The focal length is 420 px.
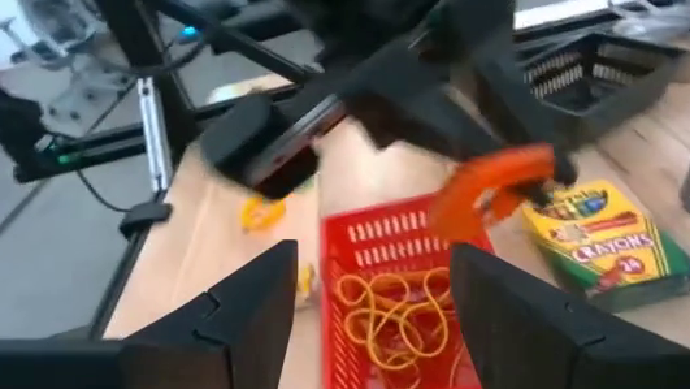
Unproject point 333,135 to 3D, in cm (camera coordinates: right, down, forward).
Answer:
(-1.5, -7.5, 54.1)

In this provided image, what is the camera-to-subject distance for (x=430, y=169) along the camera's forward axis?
0.445 meters

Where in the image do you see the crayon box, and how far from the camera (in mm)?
(604,241), 295 mm

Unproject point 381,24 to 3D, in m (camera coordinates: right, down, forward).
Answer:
(0.014, -0.064, 0.157)

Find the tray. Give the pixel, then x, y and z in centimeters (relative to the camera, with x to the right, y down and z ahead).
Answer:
(387, 319), at (3.0, 8.7, 29.7)

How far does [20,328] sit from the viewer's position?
1630mm

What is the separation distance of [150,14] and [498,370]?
0.591 meters

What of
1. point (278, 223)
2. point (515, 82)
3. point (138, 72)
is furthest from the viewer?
point (138, 72)

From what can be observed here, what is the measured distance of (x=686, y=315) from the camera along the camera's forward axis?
271 millimetres

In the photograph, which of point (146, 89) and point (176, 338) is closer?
point (176, 338)

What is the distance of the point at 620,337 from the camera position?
0.201ft

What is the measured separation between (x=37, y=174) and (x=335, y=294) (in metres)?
0.594

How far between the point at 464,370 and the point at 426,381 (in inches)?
1.00

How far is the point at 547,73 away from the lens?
49.0 centimetres

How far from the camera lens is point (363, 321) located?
0.297 meters

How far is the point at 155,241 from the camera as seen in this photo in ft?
1.503

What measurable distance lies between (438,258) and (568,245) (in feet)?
0.316

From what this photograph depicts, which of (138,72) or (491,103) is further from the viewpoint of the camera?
(138,72)

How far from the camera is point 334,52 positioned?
0.156m
